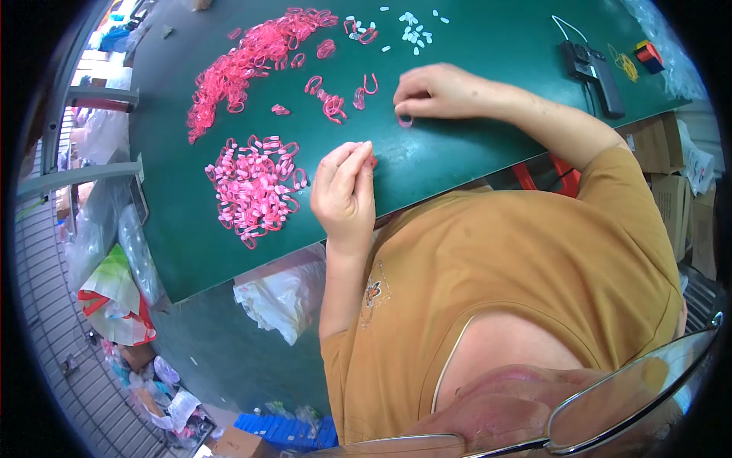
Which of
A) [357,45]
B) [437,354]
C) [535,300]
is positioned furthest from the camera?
[357,45]

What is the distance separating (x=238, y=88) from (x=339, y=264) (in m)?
0.390

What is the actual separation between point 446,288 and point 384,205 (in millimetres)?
186

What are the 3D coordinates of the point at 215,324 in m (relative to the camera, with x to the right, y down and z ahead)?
(-1.494, 0.863, 1.691)

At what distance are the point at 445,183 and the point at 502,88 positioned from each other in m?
0.166

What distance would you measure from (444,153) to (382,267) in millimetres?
191

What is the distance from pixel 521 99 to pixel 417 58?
186mm

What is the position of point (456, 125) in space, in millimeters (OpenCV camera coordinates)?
(126, -163, 320)

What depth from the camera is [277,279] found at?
2.818ft

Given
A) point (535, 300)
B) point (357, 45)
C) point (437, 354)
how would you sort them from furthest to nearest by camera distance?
point (357, 45) > point (437, 354) > point (535, 300)

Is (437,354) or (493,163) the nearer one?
(437,354)

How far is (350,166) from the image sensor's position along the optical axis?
0.240m

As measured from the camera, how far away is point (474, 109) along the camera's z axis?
227 mm

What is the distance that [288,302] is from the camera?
2.677ft

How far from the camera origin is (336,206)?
246 millimetres

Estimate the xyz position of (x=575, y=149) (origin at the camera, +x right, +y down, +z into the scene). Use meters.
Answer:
(0.262, -0.108, 0.207)

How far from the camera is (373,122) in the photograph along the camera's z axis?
33.3cm

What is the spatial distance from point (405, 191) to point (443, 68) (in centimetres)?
18.9

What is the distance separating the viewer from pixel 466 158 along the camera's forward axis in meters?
0.325

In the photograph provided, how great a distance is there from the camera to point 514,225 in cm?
21.2

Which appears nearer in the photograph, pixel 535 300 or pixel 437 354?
pixel 535 300

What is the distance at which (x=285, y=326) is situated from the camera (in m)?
0.761
